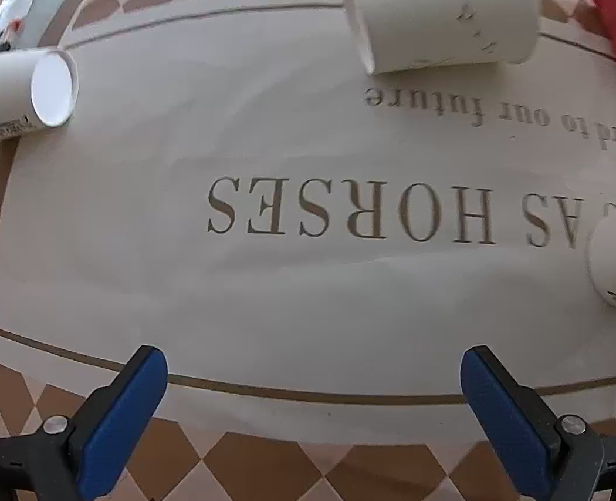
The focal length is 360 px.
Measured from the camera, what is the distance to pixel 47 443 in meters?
0.059

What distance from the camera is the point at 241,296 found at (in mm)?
170

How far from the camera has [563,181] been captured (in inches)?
6.48

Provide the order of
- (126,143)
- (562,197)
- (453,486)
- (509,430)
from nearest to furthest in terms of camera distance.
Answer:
(509,430)
(453,486)
(562,197)
(126,143)

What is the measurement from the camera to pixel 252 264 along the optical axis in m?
0.172

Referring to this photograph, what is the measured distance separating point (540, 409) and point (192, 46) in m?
0.257

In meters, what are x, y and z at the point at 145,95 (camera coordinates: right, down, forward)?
(-0.104, -0.098, 0.198)

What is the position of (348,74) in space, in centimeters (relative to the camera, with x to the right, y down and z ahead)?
(2.3, -10.0, 18.7)

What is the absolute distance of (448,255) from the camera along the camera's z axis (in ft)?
0.540

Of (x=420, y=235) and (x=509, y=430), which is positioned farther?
(x=420, y=235)

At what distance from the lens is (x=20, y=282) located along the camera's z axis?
0.184 m

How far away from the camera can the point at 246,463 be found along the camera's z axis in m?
0.155

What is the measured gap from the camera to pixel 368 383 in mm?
158

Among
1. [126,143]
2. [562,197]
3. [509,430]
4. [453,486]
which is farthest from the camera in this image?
[126,143]

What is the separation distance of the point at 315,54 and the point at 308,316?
149 mm

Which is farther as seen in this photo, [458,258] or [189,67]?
[189,67]

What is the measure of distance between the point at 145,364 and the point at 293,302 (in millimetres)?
80

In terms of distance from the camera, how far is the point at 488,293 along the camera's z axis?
15.9 cm

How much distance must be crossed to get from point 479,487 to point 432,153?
0.178 metres

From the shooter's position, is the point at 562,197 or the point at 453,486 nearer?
the point at 453,486

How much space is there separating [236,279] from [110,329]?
0.079 m

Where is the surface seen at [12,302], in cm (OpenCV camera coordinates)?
(-20.1, 3.7, 18.2)

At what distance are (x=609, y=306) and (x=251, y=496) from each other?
0.721ft
